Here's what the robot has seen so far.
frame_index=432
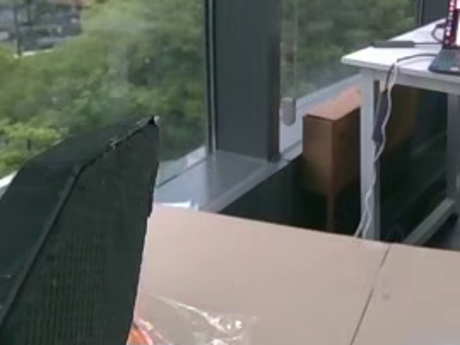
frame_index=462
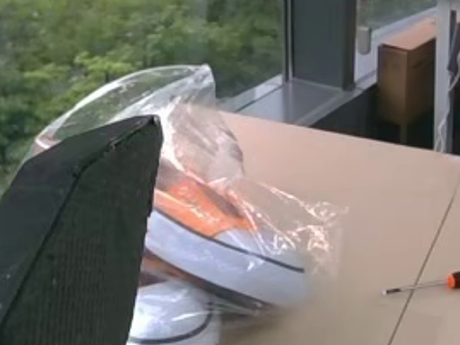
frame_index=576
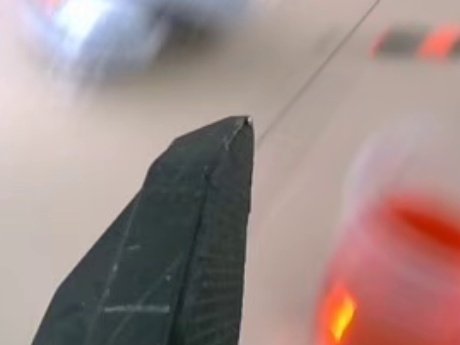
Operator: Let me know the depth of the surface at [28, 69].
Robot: 0.444 m
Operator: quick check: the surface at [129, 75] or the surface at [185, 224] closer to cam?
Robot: the surface at [185, 224]
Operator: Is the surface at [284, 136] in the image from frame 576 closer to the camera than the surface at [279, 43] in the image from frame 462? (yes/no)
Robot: yes
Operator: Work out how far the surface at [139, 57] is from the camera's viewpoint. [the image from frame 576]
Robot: 0.477 m
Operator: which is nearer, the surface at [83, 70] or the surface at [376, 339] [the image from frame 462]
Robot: the surface at [376, 339]
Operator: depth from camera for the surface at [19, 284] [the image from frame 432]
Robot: 0.065 m
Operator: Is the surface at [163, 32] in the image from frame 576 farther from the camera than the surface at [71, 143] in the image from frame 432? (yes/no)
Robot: yes
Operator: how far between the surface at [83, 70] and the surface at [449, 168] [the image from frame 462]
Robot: 0.780 m
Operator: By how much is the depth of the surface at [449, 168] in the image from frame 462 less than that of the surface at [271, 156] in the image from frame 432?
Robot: 0.995 m
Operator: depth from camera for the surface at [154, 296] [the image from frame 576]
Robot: 0.065 m
